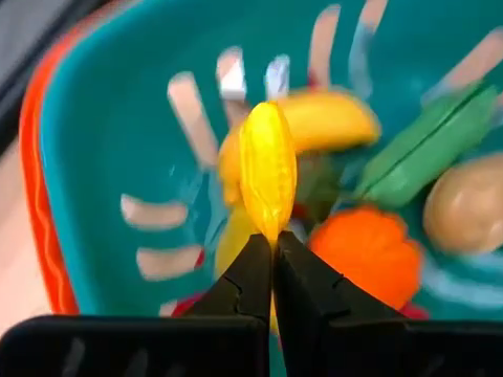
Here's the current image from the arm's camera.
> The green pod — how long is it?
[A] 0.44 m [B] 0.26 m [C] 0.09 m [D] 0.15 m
[C] 0.09 m
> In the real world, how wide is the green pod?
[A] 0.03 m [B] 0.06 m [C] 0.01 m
[A] 0.03 m
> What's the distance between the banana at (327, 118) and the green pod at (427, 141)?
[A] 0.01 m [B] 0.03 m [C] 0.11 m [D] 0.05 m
[D] 0.05 m
